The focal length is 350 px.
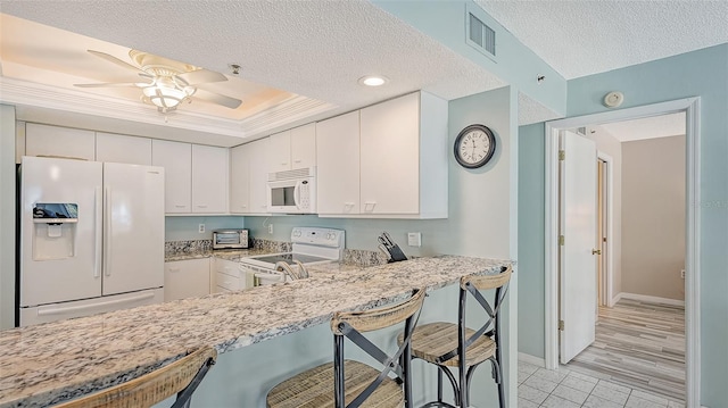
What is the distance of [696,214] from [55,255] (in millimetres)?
4591

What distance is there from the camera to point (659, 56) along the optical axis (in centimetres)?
244

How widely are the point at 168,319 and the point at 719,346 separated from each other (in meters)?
3.18

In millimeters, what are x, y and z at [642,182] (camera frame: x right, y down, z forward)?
(4052, -315, 5105)

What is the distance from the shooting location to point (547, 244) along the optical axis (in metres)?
2.96

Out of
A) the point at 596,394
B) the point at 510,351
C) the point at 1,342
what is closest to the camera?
the point at 1,342

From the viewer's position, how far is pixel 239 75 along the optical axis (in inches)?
75.2

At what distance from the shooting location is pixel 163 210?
326cm

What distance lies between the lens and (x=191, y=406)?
116 centimetres

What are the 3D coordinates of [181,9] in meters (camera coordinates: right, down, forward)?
(-0.68, -0.72, 1.30)

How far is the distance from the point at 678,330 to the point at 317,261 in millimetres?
4083

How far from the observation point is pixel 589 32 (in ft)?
7.05

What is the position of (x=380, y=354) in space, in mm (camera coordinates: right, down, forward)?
(50, 452, 1054)

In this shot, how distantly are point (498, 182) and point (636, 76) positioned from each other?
1.46 metres

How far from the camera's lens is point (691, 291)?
7.66ft

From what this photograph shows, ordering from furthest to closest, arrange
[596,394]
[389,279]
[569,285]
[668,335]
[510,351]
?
1. [668,335]
2. [569,285]
3. [596,394]
4. [510,351]
5. [389,279]

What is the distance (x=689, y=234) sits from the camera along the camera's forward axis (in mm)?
2342

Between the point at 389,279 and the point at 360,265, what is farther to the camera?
the point at 360,265

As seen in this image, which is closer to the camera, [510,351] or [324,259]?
[510,351]

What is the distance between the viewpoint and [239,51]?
1645 mm

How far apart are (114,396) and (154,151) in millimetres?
3656

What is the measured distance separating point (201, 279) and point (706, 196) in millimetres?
4343

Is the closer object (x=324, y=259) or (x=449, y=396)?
(x=449, y=396)
